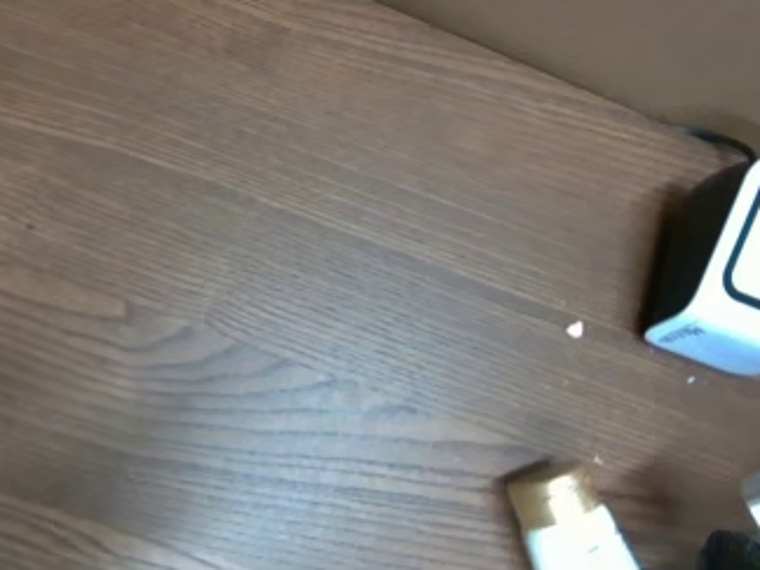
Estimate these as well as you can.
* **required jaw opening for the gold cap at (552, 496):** 45 mm
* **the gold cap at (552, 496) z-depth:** 445 mm
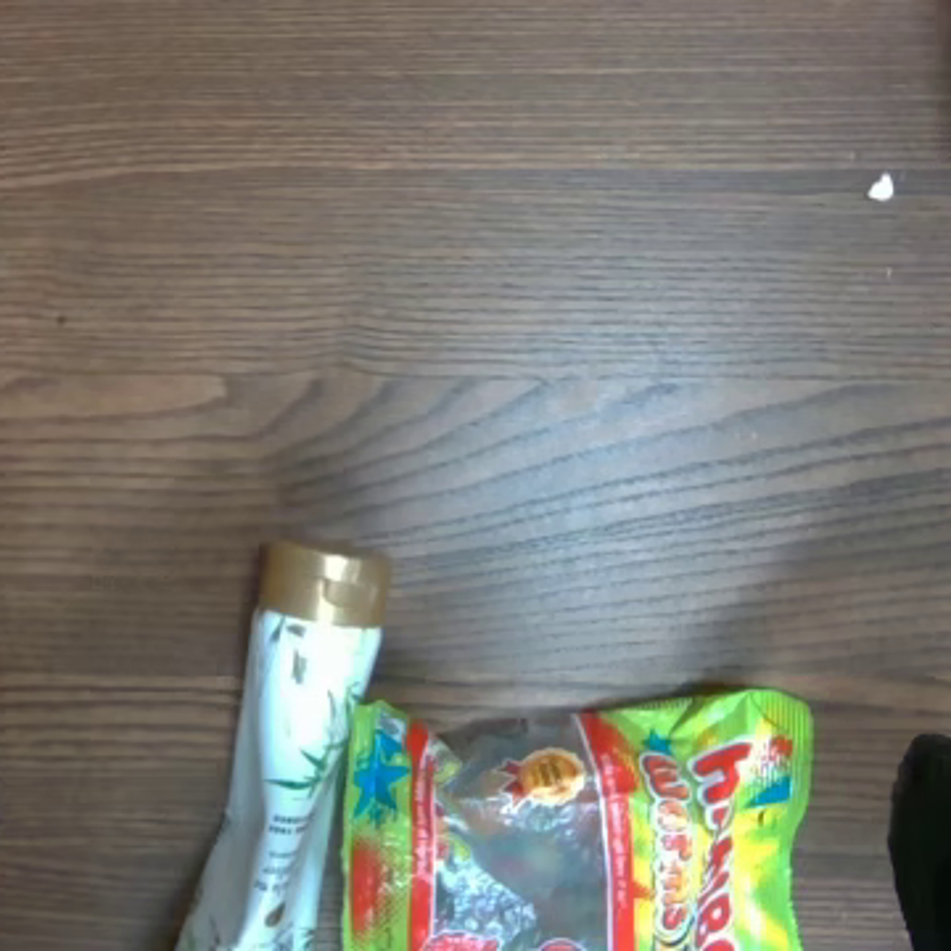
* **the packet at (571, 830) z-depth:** 305 mm
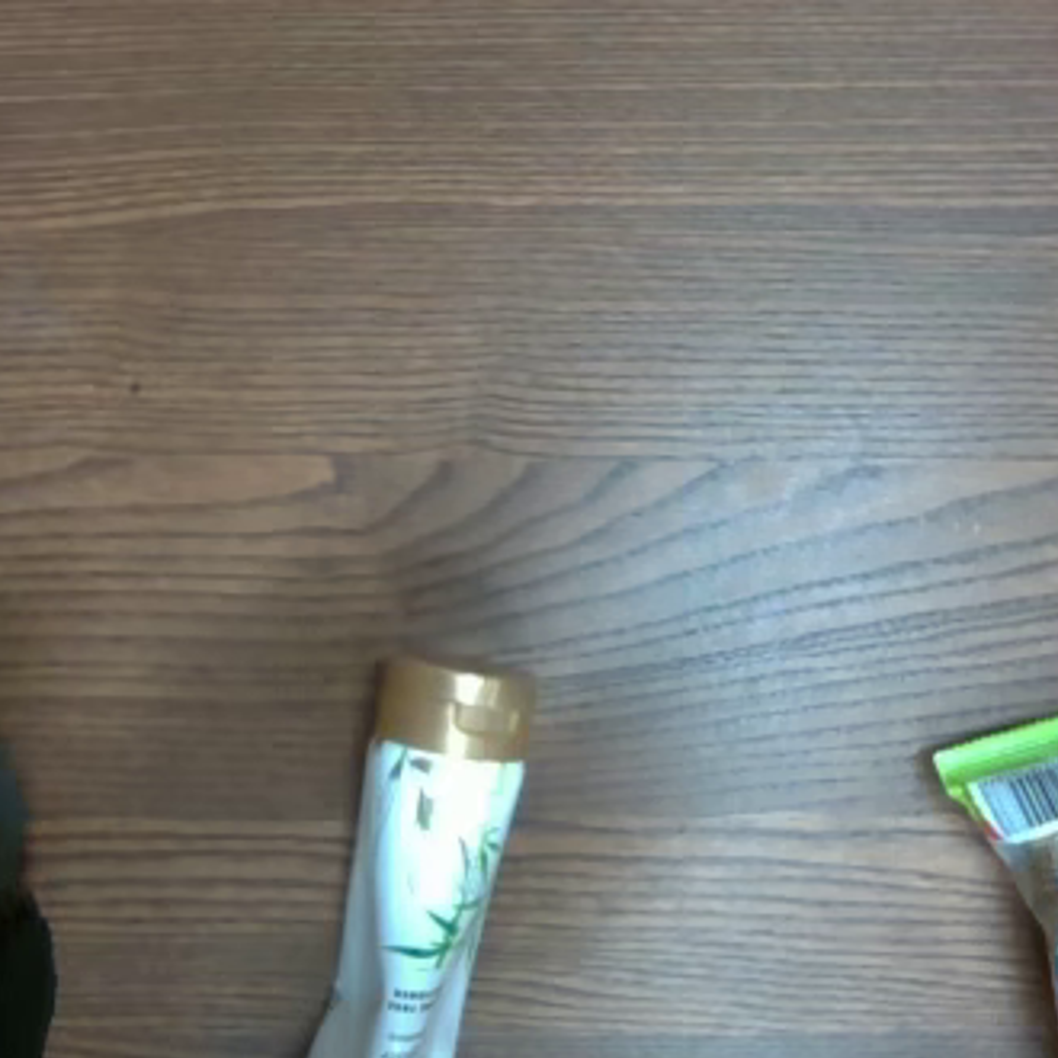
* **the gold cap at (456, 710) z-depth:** 302 mm
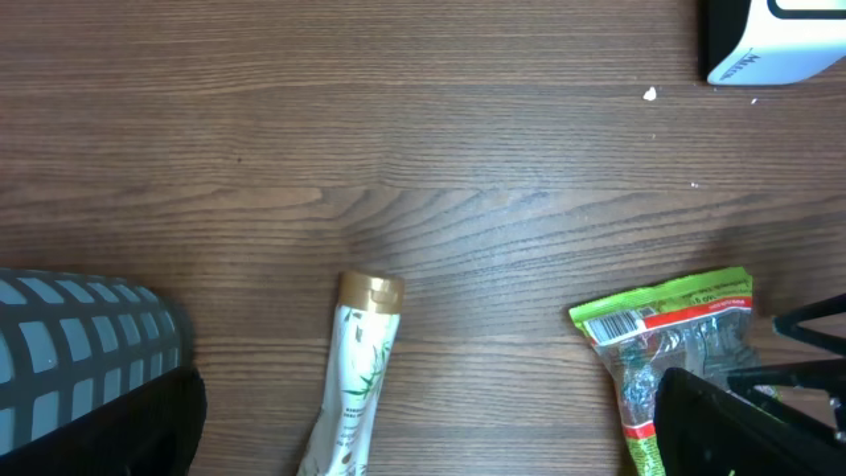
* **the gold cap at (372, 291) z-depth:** 303 mm
